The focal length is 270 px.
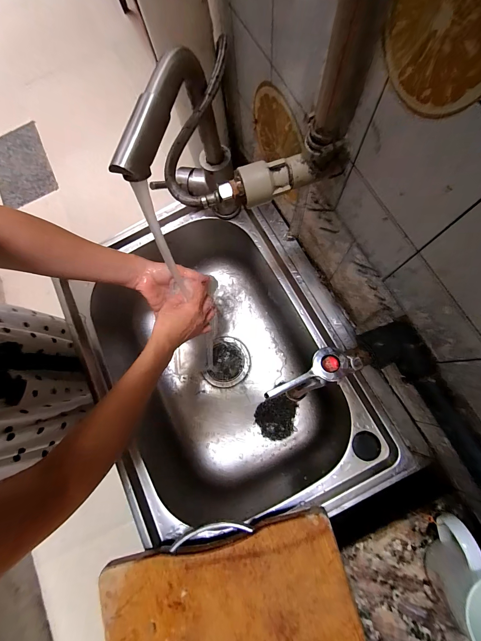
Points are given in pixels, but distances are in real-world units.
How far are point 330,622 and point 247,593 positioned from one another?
0.310 feet

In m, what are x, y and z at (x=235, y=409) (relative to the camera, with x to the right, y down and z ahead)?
(-0.011, 0.186, 0.567)

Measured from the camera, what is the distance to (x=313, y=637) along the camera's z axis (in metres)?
0.30

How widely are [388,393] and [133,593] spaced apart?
408 millimetres

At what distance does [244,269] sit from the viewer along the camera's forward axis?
0.60 metres

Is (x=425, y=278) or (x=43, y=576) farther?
(x=43, y=576)

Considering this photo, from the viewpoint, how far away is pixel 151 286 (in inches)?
17.77

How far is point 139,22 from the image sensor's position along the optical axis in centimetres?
146.1

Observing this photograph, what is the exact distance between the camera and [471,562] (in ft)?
0.86

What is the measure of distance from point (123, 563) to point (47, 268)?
390 millimetres

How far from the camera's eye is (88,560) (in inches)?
42.55

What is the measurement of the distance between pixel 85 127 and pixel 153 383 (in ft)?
7.12

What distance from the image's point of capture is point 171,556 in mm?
332

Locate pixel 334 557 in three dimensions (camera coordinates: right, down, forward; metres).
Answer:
(0.109, 0.276, 0.313)

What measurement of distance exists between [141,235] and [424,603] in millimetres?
639

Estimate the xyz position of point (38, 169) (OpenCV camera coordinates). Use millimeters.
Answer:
(-1036, -774, 1382)

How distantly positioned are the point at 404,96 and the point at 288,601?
48.0cm

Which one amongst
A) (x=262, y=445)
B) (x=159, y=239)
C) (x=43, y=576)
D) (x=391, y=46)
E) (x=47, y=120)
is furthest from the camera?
(x=47, y=120)

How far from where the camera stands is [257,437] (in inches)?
21.49

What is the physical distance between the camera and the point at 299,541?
0.32m

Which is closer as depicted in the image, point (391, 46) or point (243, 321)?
point (391, 46)

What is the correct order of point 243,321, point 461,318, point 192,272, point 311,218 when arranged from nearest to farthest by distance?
1. point 461,318
2. point 311,218
3. point 192,272
4. point 243,321

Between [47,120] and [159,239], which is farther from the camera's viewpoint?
[47,120]
